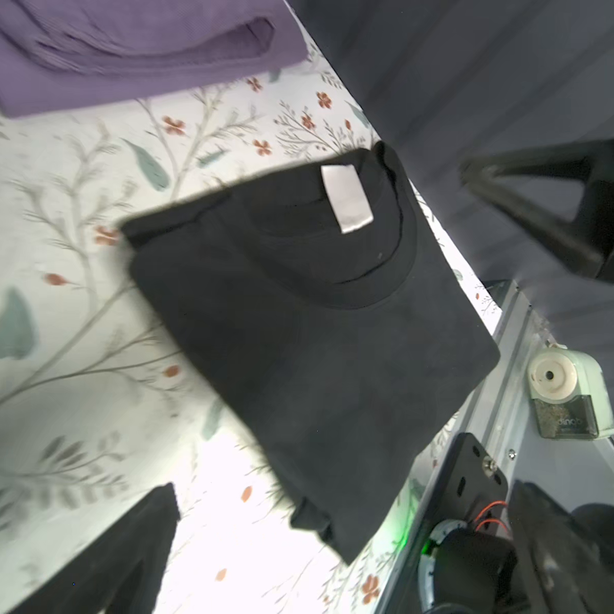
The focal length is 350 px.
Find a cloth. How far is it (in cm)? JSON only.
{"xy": [333, 333], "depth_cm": 22.4}
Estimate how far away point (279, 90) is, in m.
0.293
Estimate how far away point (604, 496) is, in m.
0.420
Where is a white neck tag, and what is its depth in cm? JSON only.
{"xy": [343, 186], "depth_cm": 25.9}
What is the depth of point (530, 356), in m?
0.411
